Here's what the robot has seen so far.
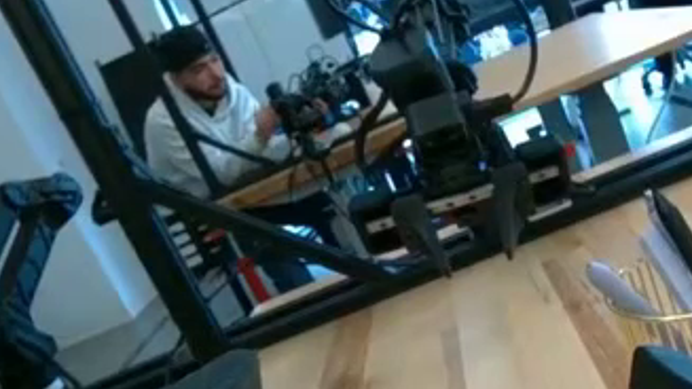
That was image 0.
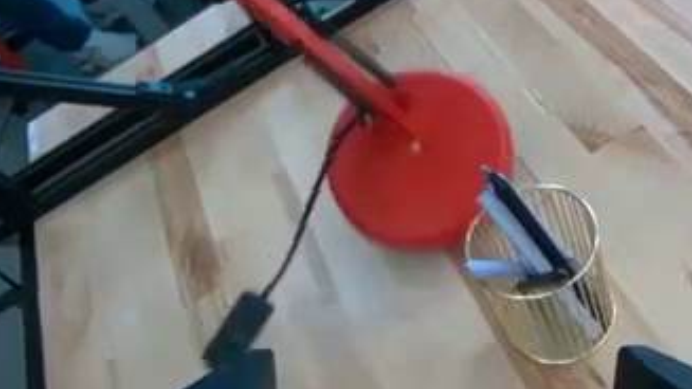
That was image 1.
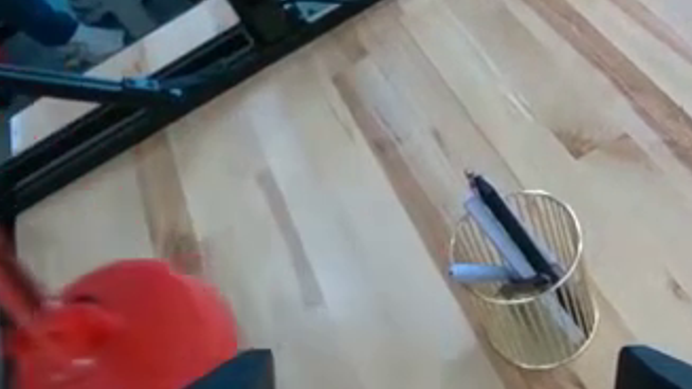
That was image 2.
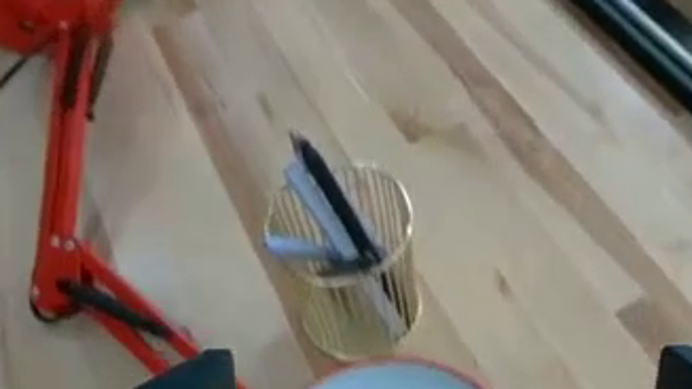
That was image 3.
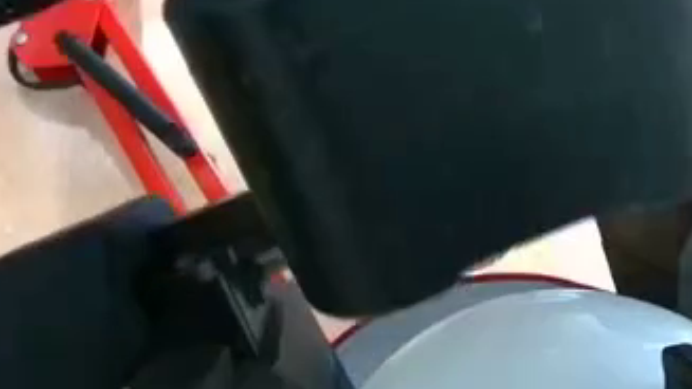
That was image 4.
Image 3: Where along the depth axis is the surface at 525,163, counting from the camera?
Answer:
0.509m
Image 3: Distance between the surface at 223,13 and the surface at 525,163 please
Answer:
0.332m
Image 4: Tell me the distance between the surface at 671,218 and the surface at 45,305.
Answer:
0.113m
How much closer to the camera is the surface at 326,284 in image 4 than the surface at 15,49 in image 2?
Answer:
2.689m
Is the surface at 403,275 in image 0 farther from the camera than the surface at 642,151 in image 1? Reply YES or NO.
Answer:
YES
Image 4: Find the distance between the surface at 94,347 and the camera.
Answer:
0.105m
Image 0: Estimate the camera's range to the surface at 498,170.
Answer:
0.553m
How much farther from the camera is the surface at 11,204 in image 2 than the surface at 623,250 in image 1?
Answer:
0.336m
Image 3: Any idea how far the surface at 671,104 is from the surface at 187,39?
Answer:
0.426m
